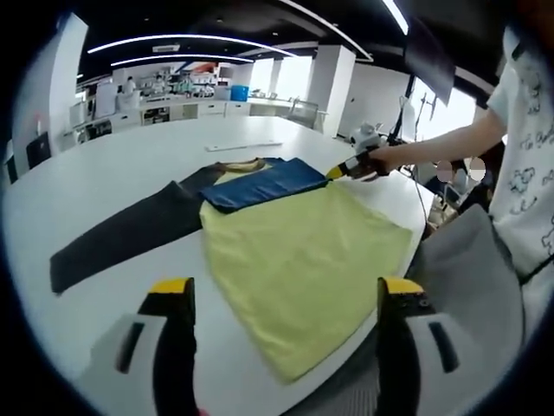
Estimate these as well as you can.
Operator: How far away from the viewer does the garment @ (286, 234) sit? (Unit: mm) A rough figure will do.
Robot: 281
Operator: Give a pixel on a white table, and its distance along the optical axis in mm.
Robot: (130, 169), 353 mm
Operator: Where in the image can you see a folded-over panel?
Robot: (263, 184)
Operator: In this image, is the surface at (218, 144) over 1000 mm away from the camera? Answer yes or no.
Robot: No
